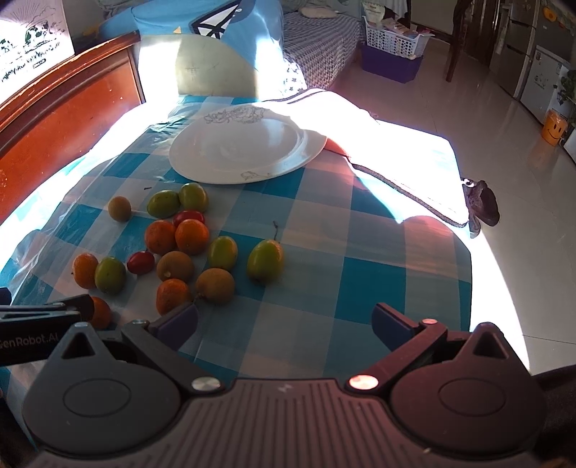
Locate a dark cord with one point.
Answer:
[414, 198]

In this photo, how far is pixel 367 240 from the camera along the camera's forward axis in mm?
235

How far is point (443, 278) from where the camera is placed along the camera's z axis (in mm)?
209

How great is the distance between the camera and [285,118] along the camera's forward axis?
0.355m

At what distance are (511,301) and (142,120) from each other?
3.167ft

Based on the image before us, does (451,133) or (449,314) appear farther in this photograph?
(451,133)

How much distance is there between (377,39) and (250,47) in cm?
145.2

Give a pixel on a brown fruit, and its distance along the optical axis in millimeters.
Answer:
[215, 286], 185 millimeters

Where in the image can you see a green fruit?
[265,260]

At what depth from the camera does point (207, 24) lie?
13.17 inches

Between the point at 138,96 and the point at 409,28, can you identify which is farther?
the point at 409,28

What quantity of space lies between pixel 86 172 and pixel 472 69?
3640 millimetres

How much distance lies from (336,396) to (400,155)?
1.048ft

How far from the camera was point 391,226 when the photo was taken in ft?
0.806

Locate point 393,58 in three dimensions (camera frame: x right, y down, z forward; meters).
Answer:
(0.684, -1.152, 1.289)

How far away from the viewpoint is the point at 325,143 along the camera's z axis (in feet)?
0.978

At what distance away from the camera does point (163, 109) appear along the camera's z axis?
438 mm

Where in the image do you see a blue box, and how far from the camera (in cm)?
(390, 65), 134.0 cm

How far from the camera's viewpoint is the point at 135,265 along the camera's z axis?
0.208 metres

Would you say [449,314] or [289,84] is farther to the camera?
[289,84]

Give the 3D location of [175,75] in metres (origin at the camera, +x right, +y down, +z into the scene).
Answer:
(-0.220, -0.338, 0.433)
